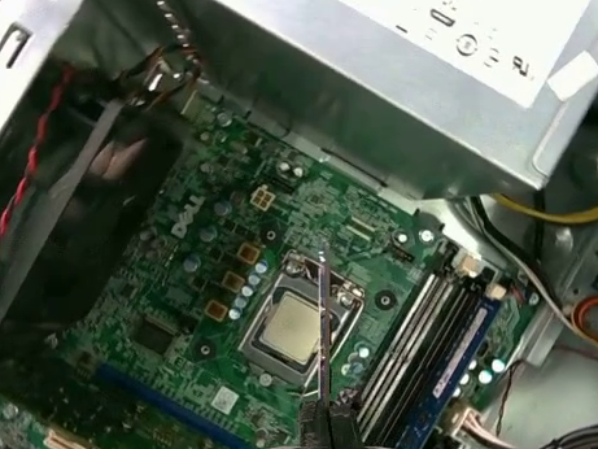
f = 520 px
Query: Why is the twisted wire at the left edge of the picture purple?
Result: The twisted wire at the left edge is actually red, not purple.
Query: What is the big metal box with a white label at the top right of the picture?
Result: A computer power supply
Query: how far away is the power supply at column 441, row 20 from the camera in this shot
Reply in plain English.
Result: 15.1 cm or so.
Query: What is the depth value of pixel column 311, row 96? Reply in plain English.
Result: 19.6 cm.
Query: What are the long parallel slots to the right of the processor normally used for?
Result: They hold the computer's memory (RAM) modules.
